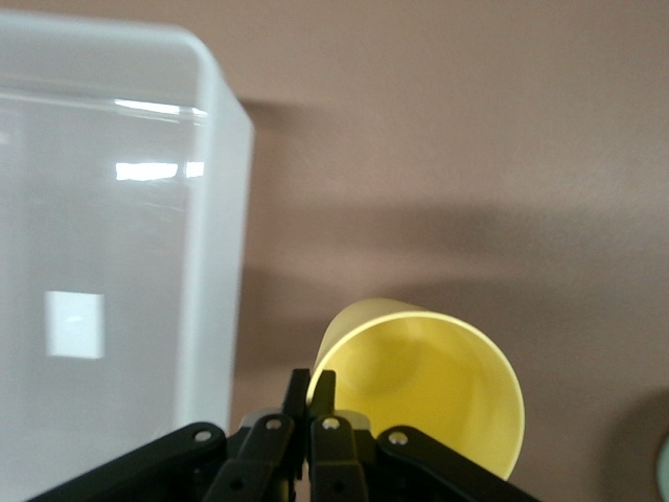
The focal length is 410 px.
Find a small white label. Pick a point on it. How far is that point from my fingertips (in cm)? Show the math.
Where the fingertips would meet: at (312, 408), depth ≈ 16.4 cm
Small white label: at (75, 319), depth ≈ 27.6 cm
Ahead = object depth − fingertip depth = 27.6 − 16.4 = 11.2 cm
Right of the fingertips ≈ -17.0 cm
Down from the fingertips ≈ -1.8 cm
Distance = √(ahead² + right² + down²) = √(11.2² + (-17.0)² + (-1.8)²) = 20.4 cm
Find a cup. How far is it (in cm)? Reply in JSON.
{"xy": [412, 365], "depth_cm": 21.9}
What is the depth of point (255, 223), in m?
0.27
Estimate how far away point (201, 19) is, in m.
0.25
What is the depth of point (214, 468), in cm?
10.7
